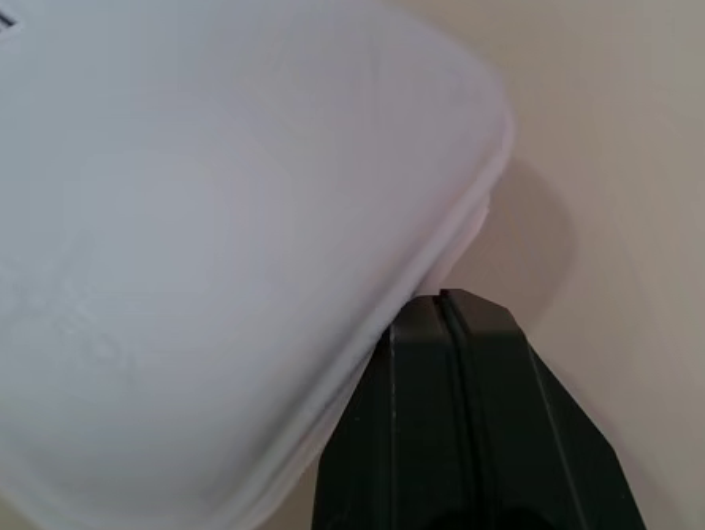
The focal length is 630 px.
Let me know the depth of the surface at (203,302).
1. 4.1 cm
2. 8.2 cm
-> 2
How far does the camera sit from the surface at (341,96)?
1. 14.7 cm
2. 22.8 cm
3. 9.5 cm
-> 3
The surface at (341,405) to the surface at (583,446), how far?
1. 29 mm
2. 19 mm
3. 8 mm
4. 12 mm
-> 1
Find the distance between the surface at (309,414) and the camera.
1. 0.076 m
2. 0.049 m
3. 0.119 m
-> 1
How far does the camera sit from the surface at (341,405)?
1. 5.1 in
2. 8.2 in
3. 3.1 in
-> 3
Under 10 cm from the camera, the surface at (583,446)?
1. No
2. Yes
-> 2
